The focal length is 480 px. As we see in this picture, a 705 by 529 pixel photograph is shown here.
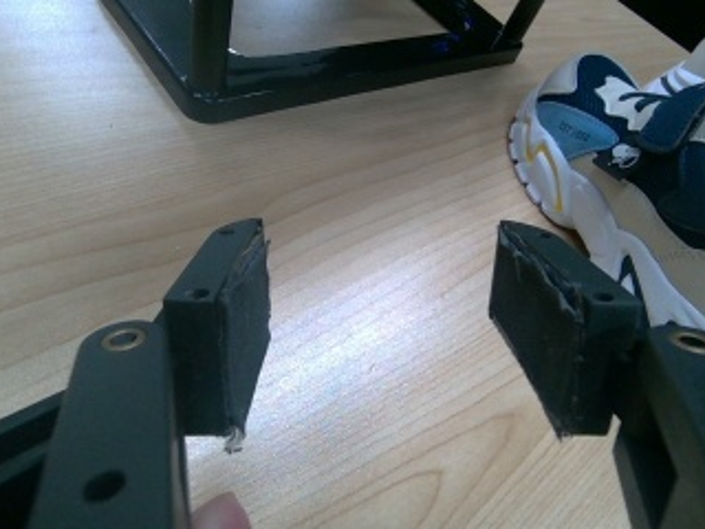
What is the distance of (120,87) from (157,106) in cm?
2.0

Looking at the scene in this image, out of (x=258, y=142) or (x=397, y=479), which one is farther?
(x=258, y=142)

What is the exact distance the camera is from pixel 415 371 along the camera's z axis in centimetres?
17.9

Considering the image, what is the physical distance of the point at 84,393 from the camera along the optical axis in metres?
0.06

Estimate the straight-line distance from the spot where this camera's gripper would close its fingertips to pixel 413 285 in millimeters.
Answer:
94

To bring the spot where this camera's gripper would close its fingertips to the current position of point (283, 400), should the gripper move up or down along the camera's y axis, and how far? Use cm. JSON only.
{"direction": "down", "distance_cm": 4.3}

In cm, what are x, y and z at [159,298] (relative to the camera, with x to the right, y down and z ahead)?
(-6.7, 1.2, 16.6)

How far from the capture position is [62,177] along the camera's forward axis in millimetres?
183

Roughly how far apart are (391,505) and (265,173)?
14.5 cm

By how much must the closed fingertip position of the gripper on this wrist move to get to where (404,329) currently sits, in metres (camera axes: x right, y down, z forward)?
(0.011, 0.024, 0.078)

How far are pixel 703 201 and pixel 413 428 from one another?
0.14 m

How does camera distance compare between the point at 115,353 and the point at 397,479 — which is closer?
the point at 115,353

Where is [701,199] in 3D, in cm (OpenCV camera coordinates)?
(13.4, -2.5, 18.2)

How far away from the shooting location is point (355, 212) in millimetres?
219

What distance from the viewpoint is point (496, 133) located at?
0.970 ft

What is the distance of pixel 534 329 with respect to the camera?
0.09 metres

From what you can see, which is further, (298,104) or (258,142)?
(298,104)

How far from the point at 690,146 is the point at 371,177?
134 mm

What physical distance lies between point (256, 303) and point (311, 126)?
0.17 meters

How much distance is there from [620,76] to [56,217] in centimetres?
30.6

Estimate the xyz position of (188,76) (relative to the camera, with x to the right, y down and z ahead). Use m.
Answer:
(-0.074, -0.085, 0.215)

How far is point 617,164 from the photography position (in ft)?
0.71

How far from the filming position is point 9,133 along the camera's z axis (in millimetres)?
188

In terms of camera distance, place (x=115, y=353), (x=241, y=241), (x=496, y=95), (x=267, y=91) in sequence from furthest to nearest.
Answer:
1. (x=496, y=95)
2. (x=267, y=91)
3. (x=241, y=241)
4. (x=115, y=353)

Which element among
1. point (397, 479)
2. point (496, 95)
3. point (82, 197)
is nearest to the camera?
point (397, 479)

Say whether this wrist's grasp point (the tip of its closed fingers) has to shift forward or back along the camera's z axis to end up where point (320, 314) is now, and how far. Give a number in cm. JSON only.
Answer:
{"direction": "forward", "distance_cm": 7.0}

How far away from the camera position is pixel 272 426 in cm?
15.2
